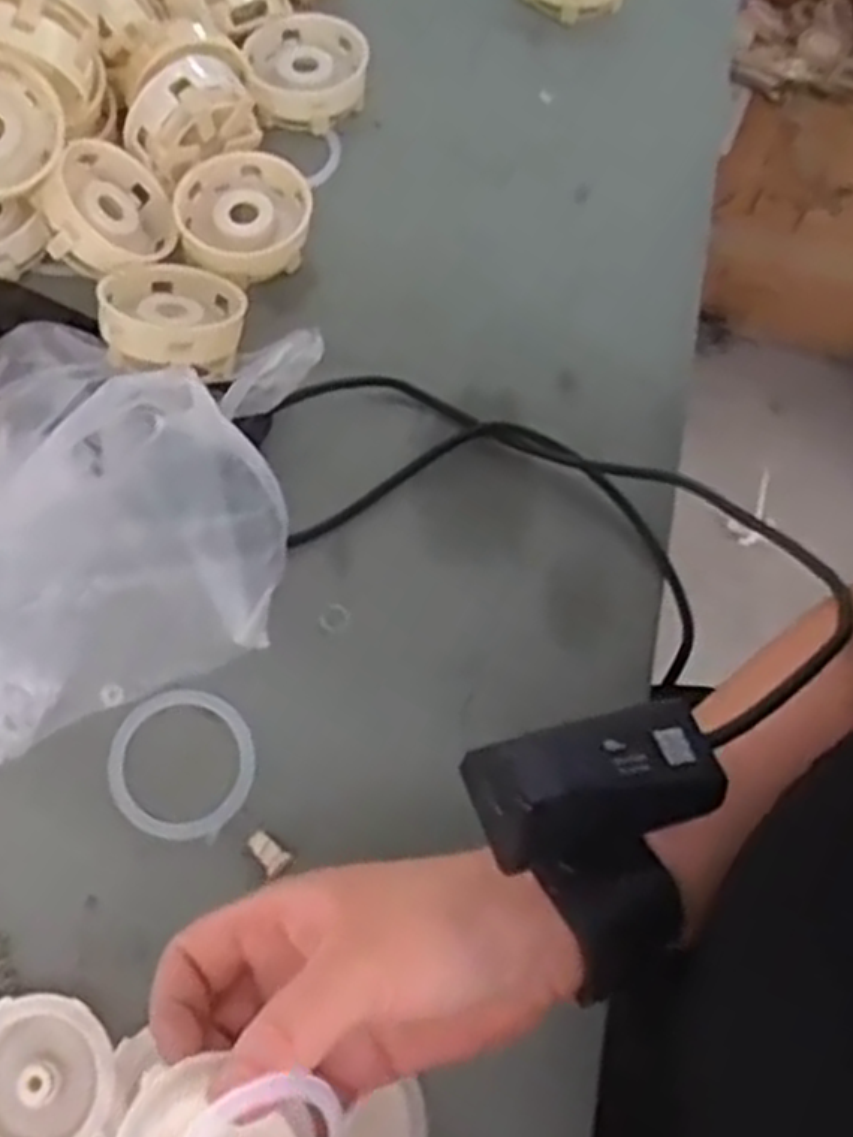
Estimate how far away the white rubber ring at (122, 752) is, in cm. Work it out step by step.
Edges: (181, 687), (181, 842)
Actual size ≈ 6.2 cm
Size in the image = 842 − 687 = 155 px
Focal length ≈ 1090 px
Distance = focal length × actual size ÷ size in the image = 1090 × 6.2 ÷ 155 = 43.6 cm
